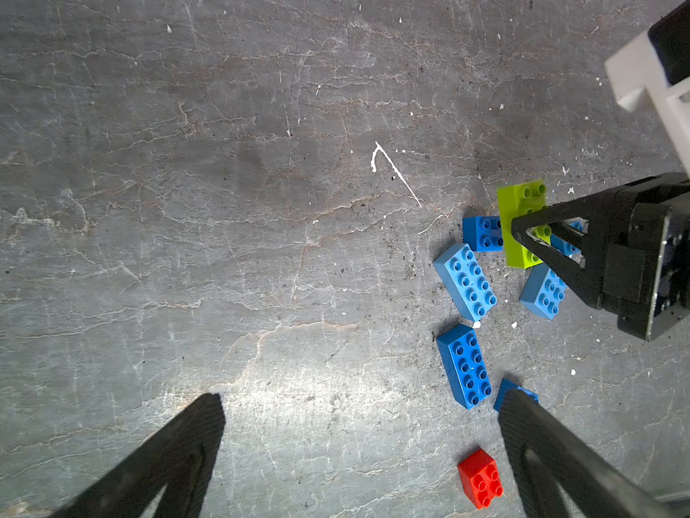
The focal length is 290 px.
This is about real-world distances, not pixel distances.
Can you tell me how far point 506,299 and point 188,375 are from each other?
11.74 inches

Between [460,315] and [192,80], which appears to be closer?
[192,80]

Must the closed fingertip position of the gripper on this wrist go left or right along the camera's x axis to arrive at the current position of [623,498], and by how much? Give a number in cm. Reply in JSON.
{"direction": "right", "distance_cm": 4.9}

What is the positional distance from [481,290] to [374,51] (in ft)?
0.733

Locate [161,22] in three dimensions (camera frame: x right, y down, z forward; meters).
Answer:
(-0.127, -0.154, 0.202)

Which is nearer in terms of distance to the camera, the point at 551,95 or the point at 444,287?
the point at 444,287

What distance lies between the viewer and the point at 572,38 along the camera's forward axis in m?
0.323

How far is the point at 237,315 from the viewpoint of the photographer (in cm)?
22.4

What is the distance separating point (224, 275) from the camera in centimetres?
22.0

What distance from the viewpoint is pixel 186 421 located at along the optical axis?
84 millimetres

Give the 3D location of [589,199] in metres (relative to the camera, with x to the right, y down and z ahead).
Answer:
(0.143, -0.033, 0.159)

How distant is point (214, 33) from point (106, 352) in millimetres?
220

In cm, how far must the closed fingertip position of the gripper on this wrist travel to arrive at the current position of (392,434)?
20.0

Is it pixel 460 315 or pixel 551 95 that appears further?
pixel 551 95

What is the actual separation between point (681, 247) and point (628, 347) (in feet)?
1.120

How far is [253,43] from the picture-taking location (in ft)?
0.720

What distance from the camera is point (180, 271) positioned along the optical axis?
211 millimetres

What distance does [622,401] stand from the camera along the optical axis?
36.6 cm

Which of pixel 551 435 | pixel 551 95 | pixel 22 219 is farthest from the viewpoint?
pixel 551 95

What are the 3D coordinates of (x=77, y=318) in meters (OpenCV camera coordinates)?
(-0.170, 0.035, 0.196)

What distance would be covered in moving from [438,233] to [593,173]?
0.790 ft

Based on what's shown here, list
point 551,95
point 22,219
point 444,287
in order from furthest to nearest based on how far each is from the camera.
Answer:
point 551,95 > point 444,287 > point 22,219

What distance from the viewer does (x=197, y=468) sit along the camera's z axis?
0.087 m

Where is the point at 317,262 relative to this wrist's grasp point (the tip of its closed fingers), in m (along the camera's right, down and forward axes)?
(-0.027, -0.045, 0.143)

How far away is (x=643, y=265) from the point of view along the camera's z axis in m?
0.130

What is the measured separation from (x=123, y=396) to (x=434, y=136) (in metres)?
0.311

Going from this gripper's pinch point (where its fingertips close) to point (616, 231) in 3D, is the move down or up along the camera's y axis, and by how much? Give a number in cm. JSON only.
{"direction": "up", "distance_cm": 6.1}
